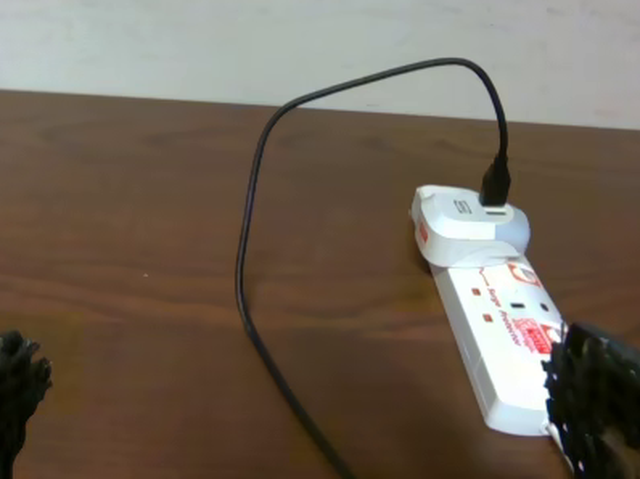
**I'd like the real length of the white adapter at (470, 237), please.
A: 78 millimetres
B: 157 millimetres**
B: 157 millimetres

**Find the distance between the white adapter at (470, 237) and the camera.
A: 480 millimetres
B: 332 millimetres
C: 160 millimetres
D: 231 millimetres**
B: 332 millimetres

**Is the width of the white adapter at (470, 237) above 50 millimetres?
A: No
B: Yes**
B: Yes

